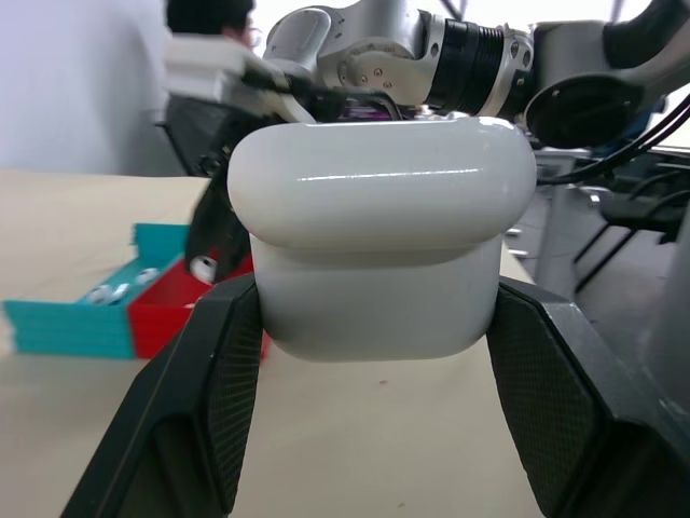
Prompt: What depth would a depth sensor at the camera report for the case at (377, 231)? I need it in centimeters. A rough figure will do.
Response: Approximately 7 centimetres.

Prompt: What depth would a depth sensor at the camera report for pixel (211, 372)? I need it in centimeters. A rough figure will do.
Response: Approximately 6 centimetres.

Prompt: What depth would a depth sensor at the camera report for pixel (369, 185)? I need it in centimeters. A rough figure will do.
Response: Approximately 7 centimetres.

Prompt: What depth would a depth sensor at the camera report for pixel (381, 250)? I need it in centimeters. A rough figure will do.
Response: Approximately 8 centimetres.

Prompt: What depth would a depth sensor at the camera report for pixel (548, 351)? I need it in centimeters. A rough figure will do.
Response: Approximately 7 centimetres.

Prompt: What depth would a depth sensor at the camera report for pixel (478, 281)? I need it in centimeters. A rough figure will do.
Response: Approximately 8 centimetres.

